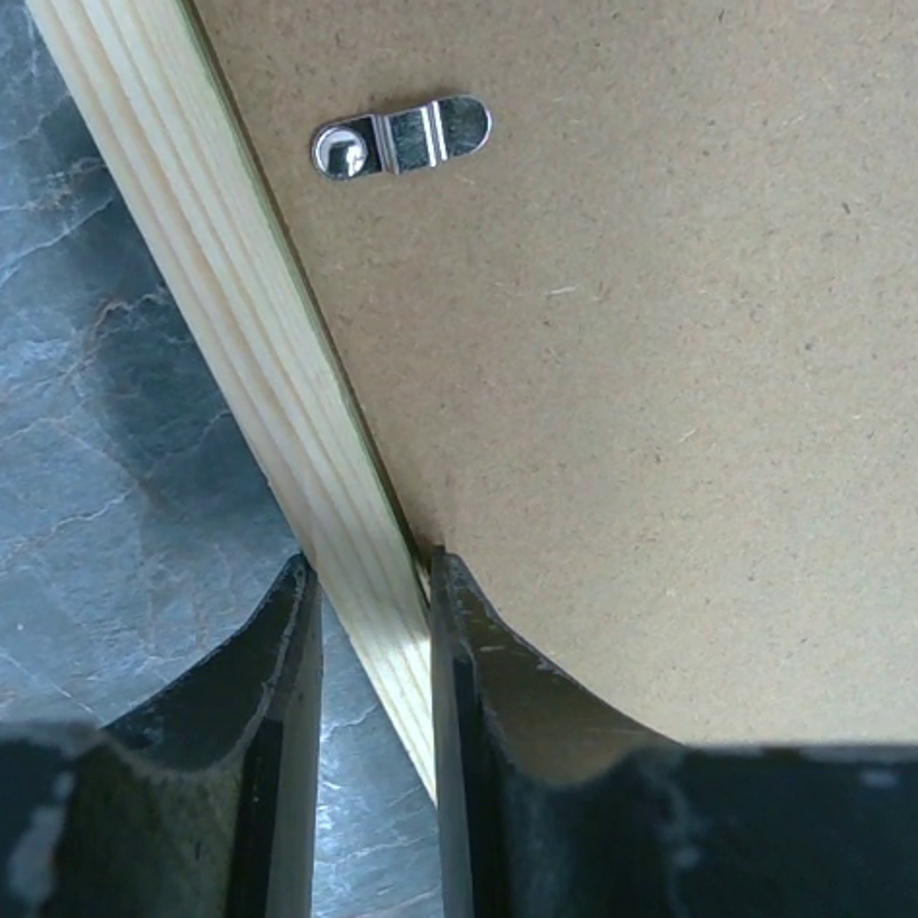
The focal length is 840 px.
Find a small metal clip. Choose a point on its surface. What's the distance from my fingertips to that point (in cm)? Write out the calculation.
Where the fingertips would meet: at (380, 572), depth ≈ 14.9 cm
Small metal clip: at (397, 144), depth ≈ 12.0 cm
Ahead = object depth − fingertip depth = 12.0 − 14.9 = -2.9 cm
Right of the fingertips ≈ 0.3 cm
Down from the fingertips ≈ -6.5 cm
Distance = √(ahead² + right² + down²) = √((-2.9)² + 0.3² + (-6.5)²) = 7.1 cm
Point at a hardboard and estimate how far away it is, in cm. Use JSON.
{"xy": [767, 330], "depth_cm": 14.9}
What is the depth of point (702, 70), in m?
0.12
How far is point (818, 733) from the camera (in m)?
0.21
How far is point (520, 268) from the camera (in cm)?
13.5
